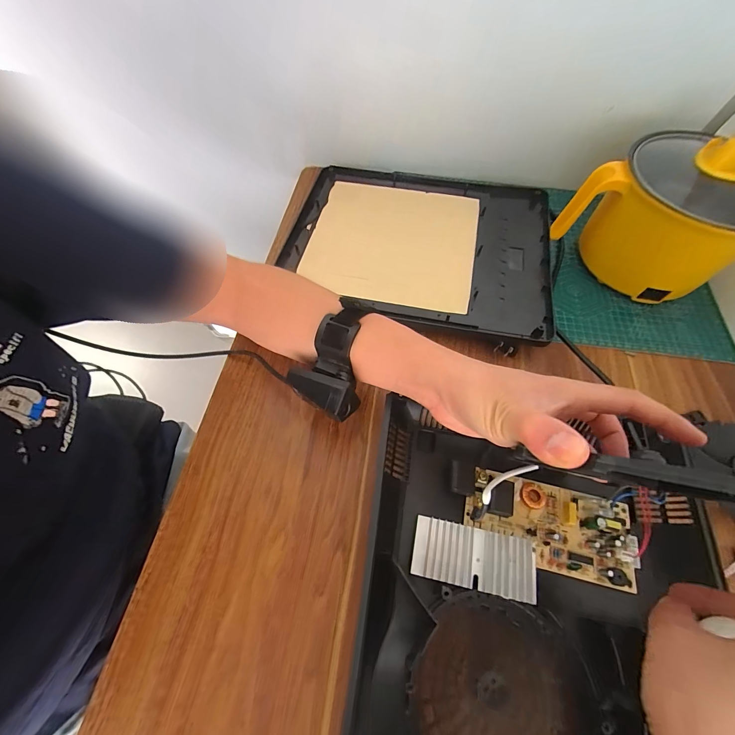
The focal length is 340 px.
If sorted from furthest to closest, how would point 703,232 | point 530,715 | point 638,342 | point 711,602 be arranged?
point 638,342 → point 703,232 → point 530,715 → point 711,602

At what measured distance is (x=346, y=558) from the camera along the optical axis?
11.69 inches

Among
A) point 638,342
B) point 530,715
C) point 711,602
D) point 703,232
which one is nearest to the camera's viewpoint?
point 711,602

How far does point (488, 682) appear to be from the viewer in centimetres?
25.4

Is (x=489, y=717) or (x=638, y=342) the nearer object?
(x=489, y=717)

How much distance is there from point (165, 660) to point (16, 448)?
196 millimetres

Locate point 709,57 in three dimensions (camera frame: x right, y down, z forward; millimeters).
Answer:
(404, -366, 399)

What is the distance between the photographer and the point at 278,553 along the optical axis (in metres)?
0.30

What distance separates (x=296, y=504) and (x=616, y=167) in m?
0.50

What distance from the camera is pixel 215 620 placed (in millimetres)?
277

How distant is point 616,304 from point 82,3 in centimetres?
92.9

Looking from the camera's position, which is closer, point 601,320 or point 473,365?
point 473,365

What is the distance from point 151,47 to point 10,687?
809 millimetres

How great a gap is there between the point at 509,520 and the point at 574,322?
0.27 meters

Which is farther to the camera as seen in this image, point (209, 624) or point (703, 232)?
point (703, 232)

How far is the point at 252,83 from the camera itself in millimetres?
526

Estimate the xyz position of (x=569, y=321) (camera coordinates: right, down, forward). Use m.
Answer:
(0.257, -0.058, 0.430)

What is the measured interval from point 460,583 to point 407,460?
0.351 feet

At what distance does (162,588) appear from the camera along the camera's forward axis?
11.24 inches

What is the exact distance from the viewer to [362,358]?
293 mm

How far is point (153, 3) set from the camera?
515 millimetres

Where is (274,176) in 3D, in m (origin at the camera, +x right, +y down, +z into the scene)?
(-0.175, -0.361, 0.639)

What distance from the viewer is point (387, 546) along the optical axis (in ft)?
0.94
